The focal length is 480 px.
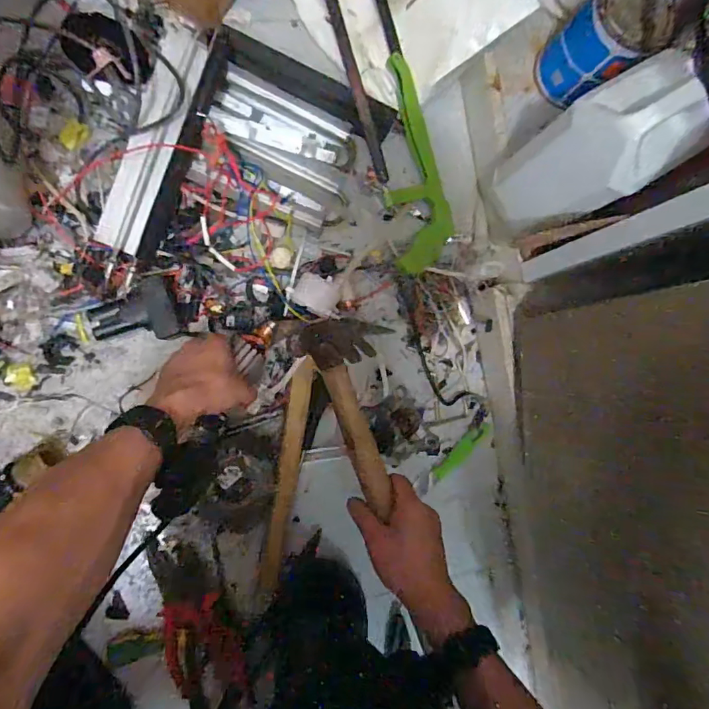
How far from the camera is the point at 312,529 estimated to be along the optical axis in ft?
2.081

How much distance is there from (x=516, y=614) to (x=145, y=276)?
676mm

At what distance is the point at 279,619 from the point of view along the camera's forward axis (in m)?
0.612

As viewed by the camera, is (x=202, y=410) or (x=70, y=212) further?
(x=70, y=212)

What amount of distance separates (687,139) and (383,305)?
0.364 m

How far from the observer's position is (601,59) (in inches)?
23.07

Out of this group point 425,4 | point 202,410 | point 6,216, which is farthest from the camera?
point 425,4

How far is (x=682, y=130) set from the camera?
17.74 inches

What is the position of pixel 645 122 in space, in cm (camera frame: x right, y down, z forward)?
(25.0, -20.0, 43.1)

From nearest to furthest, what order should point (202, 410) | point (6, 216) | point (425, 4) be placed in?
point (202, 410)
point (6, 216)
point (425, 4)

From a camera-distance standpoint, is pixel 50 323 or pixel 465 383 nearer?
pixel 50 323

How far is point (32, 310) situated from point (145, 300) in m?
0.143

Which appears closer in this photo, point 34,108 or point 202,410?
point 202,410

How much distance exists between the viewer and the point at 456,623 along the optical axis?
47.2cm

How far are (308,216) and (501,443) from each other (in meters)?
0.419

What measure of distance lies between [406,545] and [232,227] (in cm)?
44.6

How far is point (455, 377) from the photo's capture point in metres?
0.684

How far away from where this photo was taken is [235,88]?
2.050ft

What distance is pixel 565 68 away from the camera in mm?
642

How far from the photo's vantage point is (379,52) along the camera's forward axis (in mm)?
689

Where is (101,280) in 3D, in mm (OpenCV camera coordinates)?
(-317, -92, 573)

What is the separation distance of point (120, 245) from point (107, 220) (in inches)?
1.37

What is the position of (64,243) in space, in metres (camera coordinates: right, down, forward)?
(-0.367, -0.140, 0.575)
